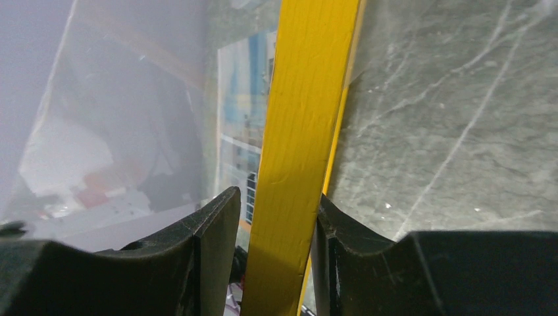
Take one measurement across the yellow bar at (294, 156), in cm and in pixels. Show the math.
Actual size ≈ 2.3 cm
Endpoints: (263, 151), (327, 162)
Size in pixels = √((327 − 263)² + (162 − 151)²) = 65 px
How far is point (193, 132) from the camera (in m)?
0.83
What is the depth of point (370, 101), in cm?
36.5
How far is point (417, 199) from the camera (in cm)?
32.1
